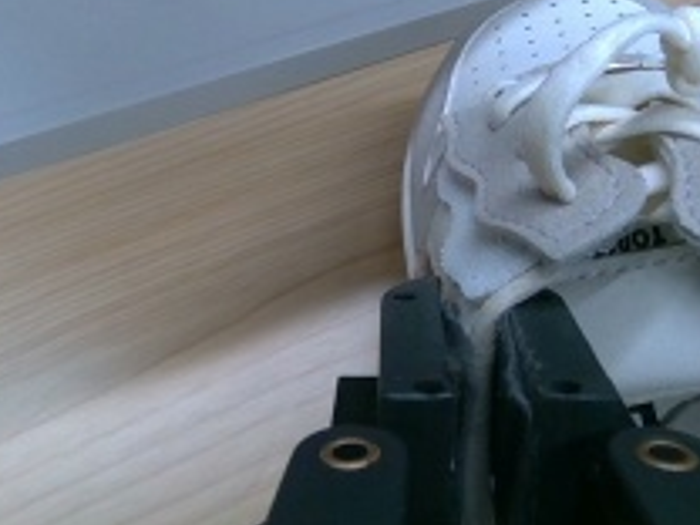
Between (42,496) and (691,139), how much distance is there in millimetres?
150

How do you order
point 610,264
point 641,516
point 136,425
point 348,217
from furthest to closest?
point 348,217
point 136,425
point 610,264
point 641,516

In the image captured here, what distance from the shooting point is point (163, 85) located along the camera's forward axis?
0.680 ft

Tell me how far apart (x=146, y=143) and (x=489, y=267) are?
0.431 feet

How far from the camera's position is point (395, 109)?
8.53 inches

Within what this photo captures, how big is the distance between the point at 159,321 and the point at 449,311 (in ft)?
0.31

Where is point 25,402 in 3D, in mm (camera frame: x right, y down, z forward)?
(-76, 33, 174)

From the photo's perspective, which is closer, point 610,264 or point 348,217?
point 610,264

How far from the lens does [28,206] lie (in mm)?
199

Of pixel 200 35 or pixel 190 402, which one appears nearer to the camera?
pixel 190 402

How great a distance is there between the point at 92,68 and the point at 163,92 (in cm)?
2.2

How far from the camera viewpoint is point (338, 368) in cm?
17.8

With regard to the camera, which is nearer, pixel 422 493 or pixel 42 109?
pixel 422 493

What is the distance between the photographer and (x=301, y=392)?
0.17 meters

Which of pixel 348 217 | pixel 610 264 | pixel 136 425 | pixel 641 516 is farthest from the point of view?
pixel 348 217

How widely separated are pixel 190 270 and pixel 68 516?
64 millimetres

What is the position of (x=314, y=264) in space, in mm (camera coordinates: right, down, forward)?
(-9, 1, 192)

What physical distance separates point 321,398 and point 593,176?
9.0 centimetres

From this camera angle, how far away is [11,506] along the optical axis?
0.16m

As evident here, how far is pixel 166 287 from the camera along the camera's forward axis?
18.8 centimetres

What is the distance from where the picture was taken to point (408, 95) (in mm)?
219

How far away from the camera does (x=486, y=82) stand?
0.496ft

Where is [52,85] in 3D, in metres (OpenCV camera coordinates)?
(-0.081, -0.048, 0.207)
